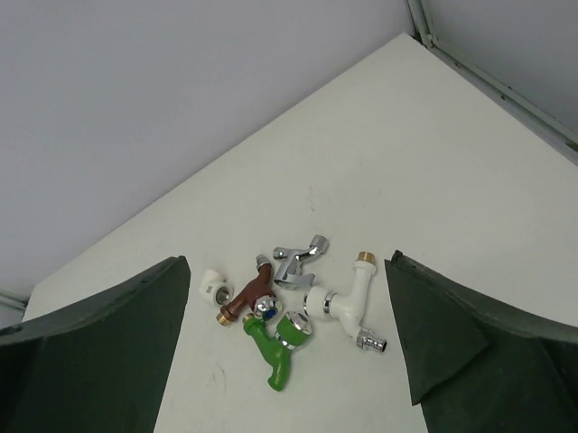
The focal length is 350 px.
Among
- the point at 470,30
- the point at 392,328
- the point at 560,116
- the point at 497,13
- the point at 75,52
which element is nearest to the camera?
the point at 392,328

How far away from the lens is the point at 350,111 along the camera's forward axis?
0.620m

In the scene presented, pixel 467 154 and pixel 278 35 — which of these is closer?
pixel 467 154

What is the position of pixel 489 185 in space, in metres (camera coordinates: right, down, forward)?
(0.235, -0.042, 0.411)

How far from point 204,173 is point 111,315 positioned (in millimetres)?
712

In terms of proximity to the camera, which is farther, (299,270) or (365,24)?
(365,24)

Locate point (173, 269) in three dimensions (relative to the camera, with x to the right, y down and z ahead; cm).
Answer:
(-4.3, 1.8, 12.9)

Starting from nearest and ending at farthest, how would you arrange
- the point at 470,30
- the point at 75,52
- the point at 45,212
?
the point at 470,30 → the point at 75,52 → the point at 45,212

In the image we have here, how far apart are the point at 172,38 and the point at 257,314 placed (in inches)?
18.84

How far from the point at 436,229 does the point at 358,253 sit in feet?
0.324

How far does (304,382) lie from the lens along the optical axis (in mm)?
402

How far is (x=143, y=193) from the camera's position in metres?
0.805

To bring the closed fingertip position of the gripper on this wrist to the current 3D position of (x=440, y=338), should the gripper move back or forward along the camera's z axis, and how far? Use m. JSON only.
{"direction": "back", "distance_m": 0.053}

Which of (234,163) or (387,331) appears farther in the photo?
(234,163)

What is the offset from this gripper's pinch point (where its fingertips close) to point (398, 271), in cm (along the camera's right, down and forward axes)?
(4.2, 0.1, -1.8)

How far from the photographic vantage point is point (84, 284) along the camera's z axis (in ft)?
2.607

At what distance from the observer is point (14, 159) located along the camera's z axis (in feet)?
2.215

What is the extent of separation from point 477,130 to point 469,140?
18 mm

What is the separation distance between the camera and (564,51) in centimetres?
37.5

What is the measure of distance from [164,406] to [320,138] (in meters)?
0.486

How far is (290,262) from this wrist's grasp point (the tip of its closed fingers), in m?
0.328

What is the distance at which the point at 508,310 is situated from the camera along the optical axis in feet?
0.283

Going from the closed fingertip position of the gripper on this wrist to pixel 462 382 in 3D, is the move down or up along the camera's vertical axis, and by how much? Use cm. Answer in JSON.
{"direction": "down", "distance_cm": 2.1}

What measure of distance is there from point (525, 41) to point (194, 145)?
0.590 meters

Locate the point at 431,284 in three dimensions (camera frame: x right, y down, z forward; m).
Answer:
(0.042, 0.019, 0.104)

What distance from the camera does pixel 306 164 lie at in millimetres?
606

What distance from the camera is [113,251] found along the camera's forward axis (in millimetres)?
805
